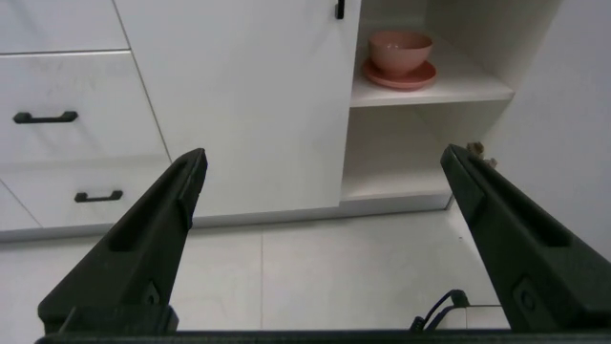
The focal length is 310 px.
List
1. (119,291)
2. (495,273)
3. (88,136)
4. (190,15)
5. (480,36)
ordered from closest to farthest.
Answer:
(119,291)
(495,273)
(190,15)
(88,136)
(480,36)

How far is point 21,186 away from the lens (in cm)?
70.0

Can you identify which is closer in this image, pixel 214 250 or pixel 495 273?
pixel 495 273

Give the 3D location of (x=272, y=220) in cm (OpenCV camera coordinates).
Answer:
(-9.7, 11.9, 90.8)

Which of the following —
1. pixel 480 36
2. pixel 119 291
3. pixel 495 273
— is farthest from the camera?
pixel 480 36

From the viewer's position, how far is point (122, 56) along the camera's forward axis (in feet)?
1.741

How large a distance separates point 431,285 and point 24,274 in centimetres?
103.4

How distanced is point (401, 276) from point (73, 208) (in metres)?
0.822

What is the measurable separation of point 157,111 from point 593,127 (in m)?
0.787

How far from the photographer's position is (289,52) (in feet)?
1.829

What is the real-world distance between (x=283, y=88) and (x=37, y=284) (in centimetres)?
78.2

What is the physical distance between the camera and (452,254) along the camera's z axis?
85.5 centimetres

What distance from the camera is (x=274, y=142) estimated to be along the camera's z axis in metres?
0.679

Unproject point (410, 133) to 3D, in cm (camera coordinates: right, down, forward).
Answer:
(33.3, -14.7, 101.1)

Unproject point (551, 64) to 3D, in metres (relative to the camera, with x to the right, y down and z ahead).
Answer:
(0.467, -0.219, 0.600)

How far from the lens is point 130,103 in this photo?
0.585 metres

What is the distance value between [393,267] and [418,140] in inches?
15.95

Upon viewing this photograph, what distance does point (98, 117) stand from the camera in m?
0.597

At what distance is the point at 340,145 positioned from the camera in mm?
705

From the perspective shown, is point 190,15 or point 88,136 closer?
point 190,15

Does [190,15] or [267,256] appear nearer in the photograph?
[190,15]

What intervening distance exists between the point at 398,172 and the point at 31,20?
0.836 metres

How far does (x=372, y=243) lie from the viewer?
87.3 centimetres
